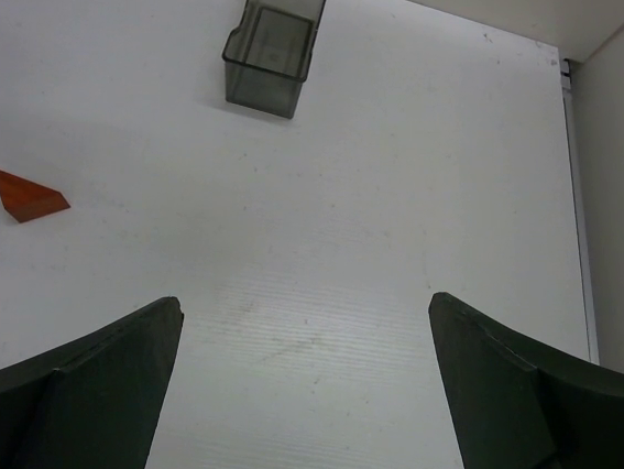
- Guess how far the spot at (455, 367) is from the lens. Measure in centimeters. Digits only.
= 12.1
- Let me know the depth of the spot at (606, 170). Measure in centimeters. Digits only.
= 51.7
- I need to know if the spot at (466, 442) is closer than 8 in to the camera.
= yes
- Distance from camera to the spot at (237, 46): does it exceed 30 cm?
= yes
